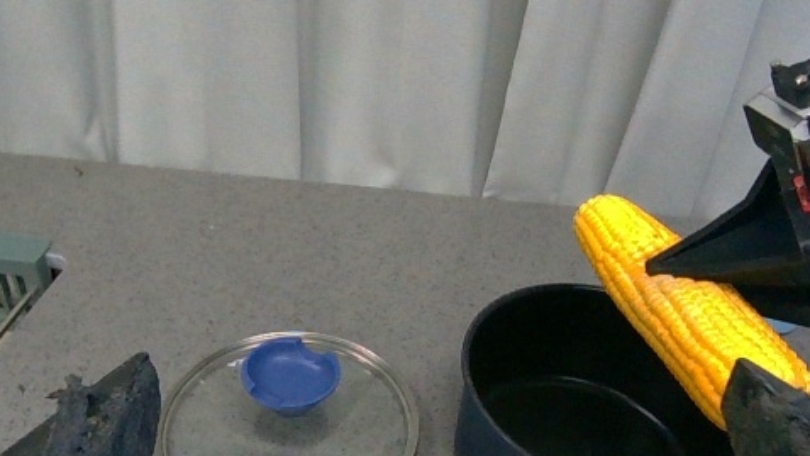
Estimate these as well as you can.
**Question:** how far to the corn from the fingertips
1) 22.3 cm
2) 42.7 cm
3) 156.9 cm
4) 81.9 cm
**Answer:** 1) 22.3 cm

